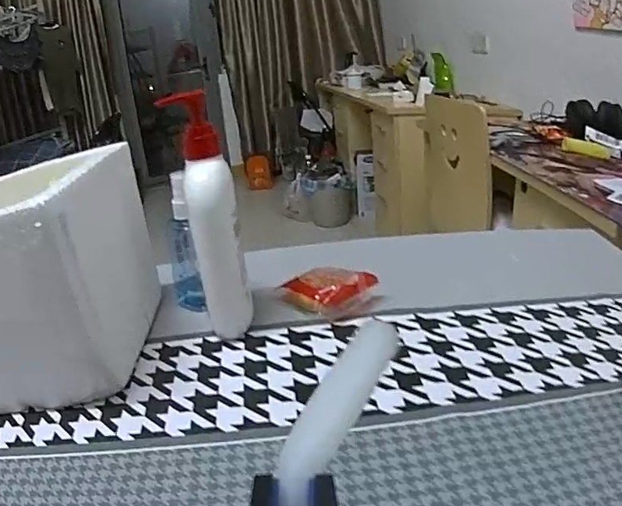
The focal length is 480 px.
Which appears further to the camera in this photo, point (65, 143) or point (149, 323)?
point (65, 143)

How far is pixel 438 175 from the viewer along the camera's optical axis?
1307 millimetres

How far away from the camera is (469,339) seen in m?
0.36

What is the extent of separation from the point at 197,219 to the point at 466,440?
0.788ft

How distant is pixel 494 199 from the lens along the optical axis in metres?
1.09

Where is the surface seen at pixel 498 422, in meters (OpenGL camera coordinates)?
(0.123, -0.104, -0.277)

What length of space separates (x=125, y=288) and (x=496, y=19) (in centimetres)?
209.0

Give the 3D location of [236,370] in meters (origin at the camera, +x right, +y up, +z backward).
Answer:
(-0.056, -0.088, -0.349)

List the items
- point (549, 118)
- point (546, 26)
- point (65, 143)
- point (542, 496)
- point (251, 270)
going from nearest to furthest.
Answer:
point (542, 496)
point (251, 270)
point (549, 118)
point (546, 26)
point (65, 143)

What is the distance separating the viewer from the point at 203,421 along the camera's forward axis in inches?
11.81

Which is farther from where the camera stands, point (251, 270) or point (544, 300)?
point (251, 270)

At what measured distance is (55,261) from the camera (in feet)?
0.87

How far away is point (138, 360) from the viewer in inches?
14.58

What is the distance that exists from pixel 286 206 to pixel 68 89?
193.0 cm

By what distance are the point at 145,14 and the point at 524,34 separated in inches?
117.02

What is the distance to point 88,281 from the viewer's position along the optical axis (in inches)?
11.57

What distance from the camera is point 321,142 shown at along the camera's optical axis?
3155 millimetres
